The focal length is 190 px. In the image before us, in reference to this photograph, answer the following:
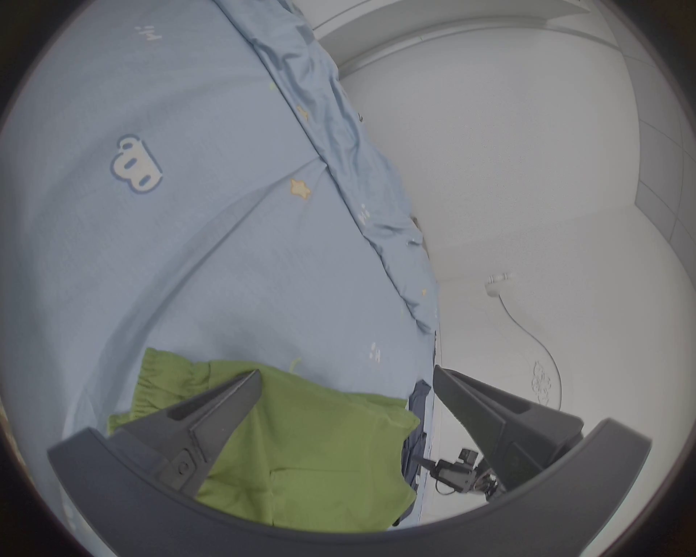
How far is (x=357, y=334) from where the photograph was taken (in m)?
0.297

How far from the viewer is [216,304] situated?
12.5cm

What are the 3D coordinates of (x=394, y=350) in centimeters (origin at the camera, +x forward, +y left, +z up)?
(43.3, -11.2, -17.2)

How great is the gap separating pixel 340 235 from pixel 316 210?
66mm

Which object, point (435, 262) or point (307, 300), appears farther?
point (435, 262)

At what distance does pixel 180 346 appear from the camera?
94 mm

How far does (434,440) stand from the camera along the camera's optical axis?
666 mm

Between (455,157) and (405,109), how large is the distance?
0.455 meters

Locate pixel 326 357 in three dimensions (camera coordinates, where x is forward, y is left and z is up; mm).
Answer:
(222, 26, -97)

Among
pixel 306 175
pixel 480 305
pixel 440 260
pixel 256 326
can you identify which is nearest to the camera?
pixel 256 326

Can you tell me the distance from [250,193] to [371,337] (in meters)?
0.296

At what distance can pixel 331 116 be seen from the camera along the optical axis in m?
0.296

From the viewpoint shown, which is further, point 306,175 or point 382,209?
point 382,209

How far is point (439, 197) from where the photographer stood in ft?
4.176

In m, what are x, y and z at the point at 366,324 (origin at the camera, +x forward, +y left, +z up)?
(0.331, -0.034, -0.081)

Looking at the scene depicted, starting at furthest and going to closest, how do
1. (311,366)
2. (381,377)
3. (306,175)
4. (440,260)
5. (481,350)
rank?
(440,260)
(481,350)
(381,377)
(306,175)
(311,366)

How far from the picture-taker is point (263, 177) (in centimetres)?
18.4

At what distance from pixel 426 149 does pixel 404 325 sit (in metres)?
1.189

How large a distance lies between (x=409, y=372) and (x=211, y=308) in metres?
0.543

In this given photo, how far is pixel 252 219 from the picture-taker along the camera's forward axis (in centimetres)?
16.7

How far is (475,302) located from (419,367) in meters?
0.699

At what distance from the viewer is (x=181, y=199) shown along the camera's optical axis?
10.7cm

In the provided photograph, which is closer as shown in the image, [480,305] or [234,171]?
[234,171]
